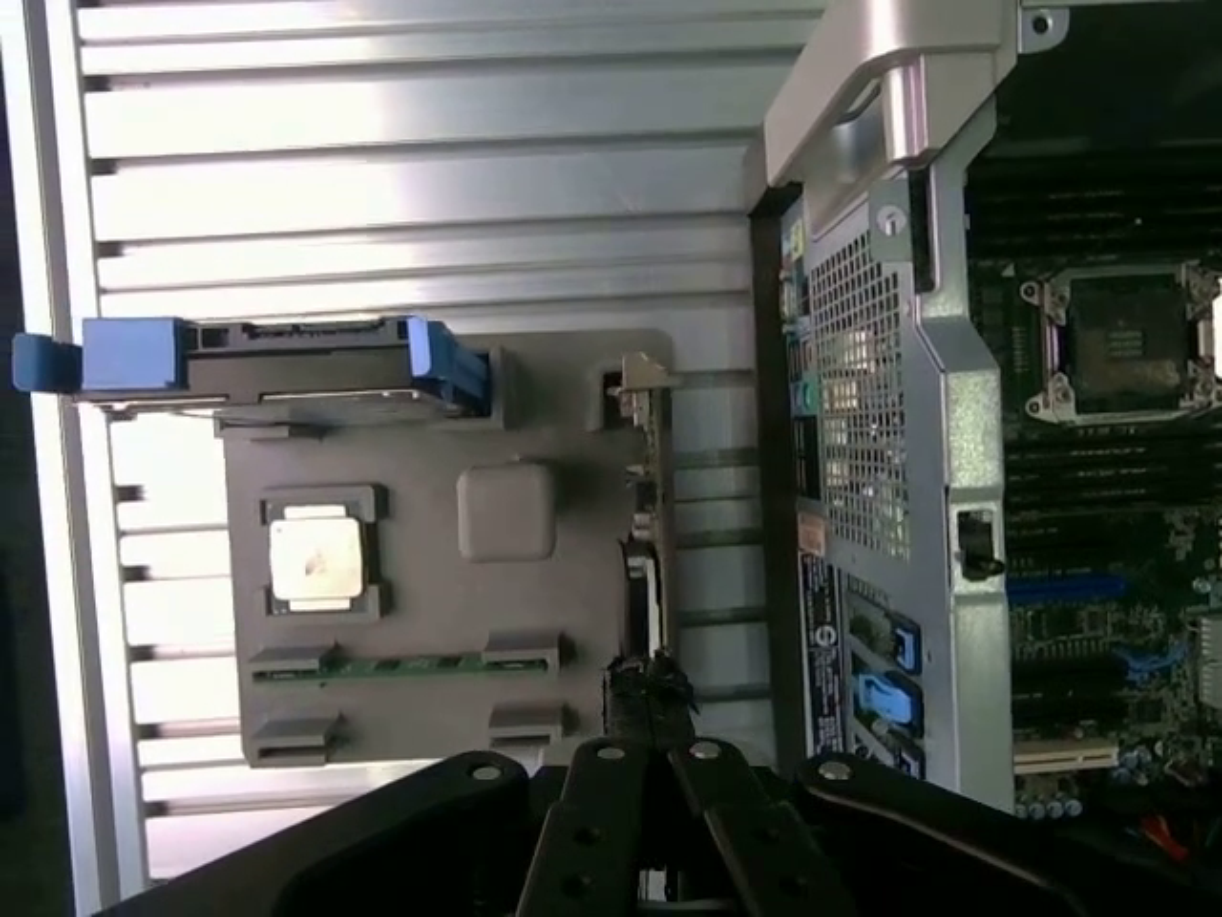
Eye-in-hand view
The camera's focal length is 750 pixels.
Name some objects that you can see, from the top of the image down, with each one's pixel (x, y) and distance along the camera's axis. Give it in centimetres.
1. computer motherboard: [1095, 314], 34.8 cm
2. silver CPU processor: [316, 553], 34.0 cm
3. grey plastic tray: [434, 600], 35.8 cm
4. green RAM memory module: [319, 669], 33.5 cm

